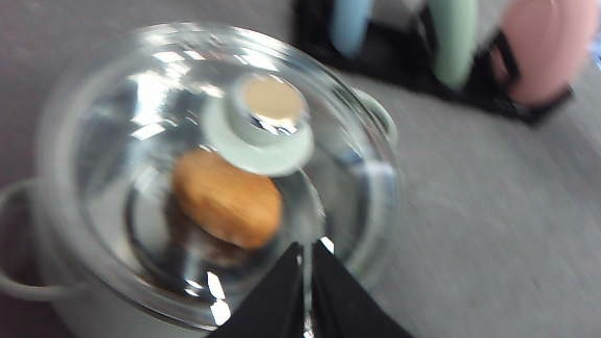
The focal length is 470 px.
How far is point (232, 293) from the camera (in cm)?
37.6
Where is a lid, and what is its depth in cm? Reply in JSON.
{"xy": [158, 144], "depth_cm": 40.2}
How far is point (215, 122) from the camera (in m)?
0.292
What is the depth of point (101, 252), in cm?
25.8
